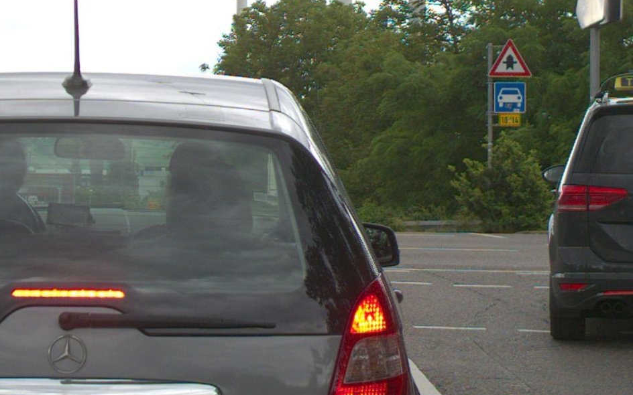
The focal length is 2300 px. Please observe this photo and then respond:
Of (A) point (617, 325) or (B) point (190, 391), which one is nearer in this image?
(B) point (190, 391)

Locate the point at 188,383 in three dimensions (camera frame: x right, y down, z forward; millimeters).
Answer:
(-280, 406, 5051)

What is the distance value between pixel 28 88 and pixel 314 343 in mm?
1052

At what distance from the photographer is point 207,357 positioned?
505cm

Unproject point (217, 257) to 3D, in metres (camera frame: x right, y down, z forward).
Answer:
(-0.23, 0.14, 5.30)

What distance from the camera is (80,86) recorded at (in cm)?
556

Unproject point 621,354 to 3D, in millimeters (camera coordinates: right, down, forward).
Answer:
(1899, 970, 14487)

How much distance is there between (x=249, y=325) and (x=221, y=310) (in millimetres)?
184

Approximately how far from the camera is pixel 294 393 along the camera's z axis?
16.7ft

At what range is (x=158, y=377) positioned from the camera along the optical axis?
5096 mm

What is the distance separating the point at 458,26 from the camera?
241 ft

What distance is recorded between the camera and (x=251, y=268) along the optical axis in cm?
556

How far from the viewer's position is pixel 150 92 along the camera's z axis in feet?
17.9

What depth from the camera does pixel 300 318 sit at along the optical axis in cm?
527

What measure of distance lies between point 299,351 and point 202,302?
0.36 meters

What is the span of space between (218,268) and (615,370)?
837 cm

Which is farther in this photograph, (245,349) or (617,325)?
(617,325)

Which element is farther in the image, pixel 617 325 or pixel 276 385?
pixel 617 325

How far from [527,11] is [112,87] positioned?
2204 inches

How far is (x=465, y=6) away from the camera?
7587 cm

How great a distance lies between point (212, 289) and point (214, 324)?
129 millimetres
